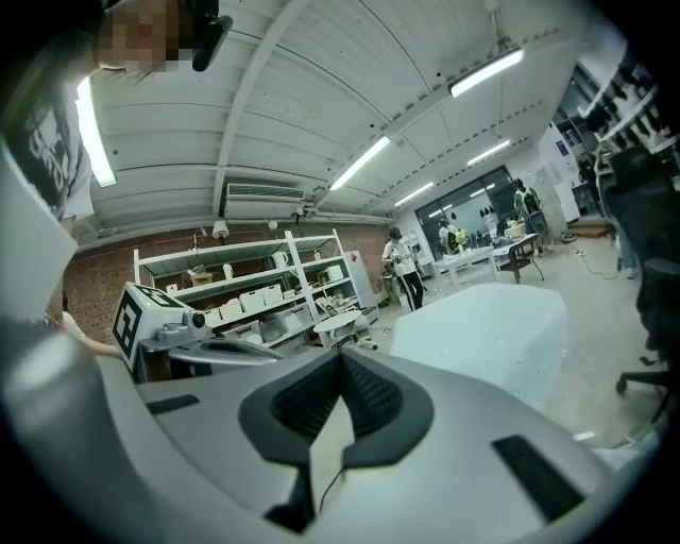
1. What's the distance from my viewpoint to pixel (x=358, y=129)? Report lengths in metres.
about 1.82 m
2. The table at pixel (x=479, y=329) is how far from pixel (x=358, y=129)? Report lengths in metres.
about 2.60 m
3. What's the z-distance of pixel (x=475, y=244) from the camera? Report lengths in metres.
about 4.01 m
